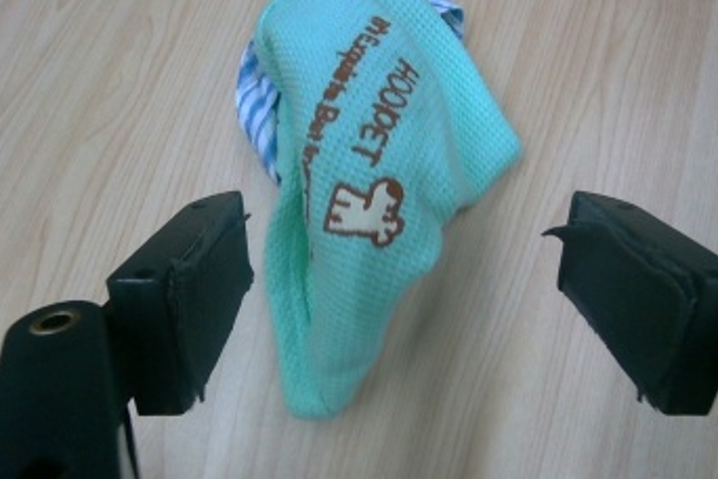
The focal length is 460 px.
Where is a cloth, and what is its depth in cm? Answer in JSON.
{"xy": [378, 185], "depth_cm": 14.0}
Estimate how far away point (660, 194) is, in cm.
18.5
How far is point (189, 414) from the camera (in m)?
0.19
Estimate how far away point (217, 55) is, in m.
0.24
